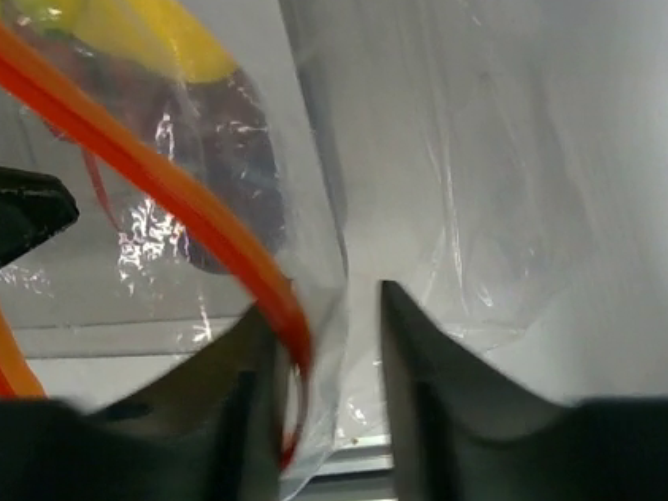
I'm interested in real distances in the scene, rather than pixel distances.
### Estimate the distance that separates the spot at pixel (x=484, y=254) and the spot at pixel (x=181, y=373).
26.1 centimeters

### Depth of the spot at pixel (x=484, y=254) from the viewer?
33.1 centimeters.

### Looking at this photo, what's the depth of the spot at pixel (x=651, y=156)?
28.8 centimeters from the camera.

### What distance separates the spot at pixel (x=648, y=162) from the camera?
Looks like 28.9 centimeters.

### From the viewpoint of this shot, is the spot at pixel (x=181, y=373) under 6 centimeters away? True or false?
False

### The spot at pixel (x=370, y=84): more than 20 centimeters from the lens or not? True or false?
True

